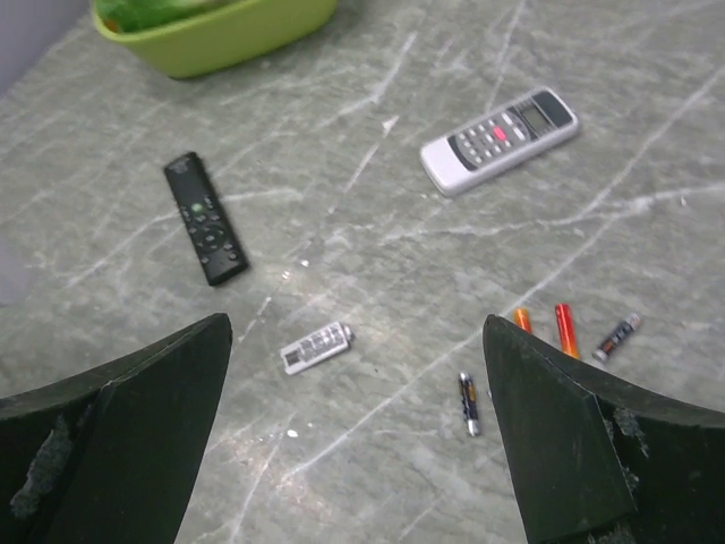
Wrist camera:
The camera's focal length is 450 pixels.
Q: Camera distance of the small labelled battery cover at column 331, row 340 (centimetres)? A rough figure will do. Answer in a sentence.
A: Measured from the camera, the small labelled battery cover at column 331, row 340 is 36 centimetres away.
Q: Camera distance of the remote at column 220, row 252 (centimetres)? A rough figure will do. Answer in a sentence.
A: Measured from the camera, the remote at column 220, row 252 is 40 centimetres away.
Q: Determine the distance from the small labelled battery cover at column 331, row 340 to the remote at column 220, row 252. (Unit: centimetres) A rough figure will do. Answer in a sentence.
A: Between the small labelled battery cover at column 331, row 340 and the remote at column 220, row 252, the distance is 13 centimetres.
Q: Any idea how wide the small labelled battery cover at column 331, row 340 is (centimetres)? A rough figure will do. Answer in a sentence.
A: In reality, the small labelled battery cover at column 331, row 340 is 2 centimetres wide.
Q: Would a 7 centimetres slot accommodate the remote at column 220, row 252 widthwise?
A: Yes
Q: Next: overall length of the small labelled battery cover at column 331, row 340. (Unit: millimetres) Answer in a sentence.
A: The longest visible dimension of the small labelled battery cover at column 331, row 340 is 61 millimetres.
